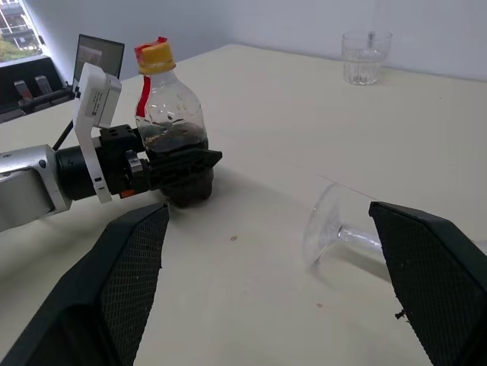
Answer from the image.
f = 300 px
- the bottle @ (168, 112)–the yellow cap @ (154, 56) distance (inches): 2
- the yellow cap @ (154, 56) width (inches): 1
